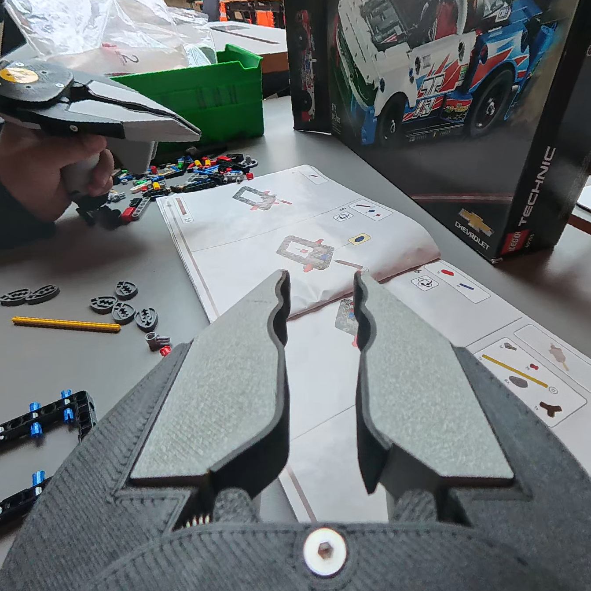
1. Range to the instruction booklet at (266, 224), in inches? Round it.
The depth is 14 in.
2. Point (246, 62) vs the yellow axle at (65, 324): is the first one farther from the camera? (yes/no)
yes
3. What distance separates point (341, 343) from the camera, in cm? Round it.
Its depth is about 23 cm.
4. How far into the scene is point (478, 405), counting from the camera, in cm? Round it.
It's about 7 cm away.
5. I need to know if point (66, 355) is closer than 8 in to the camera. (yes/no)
no
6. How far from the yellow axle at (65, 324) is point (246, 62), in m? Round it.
Estimated: 0.51 m.
